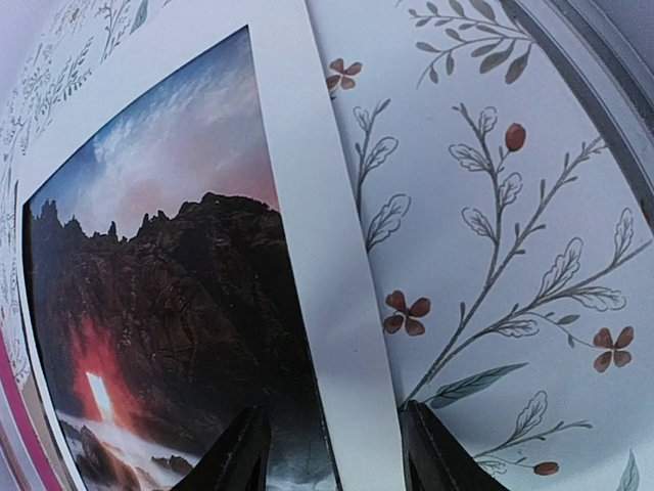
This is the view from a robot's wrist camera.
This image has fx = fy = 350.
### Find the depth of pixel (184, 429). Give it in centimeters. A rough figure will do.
13 centimeters.

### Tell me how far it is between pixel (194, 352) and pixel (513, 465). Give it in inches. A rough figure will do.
The distance is about 5 inches.

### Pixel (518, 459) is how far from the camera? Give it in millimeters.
Close to 81 millimeters.

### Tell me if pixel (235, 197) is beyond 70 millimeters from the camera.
Yes

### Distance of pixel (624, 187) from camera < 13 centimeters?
Yes

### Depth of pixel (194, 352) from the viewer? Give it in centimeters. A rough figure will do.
Roughly 13 centimeters from the viewpoint.

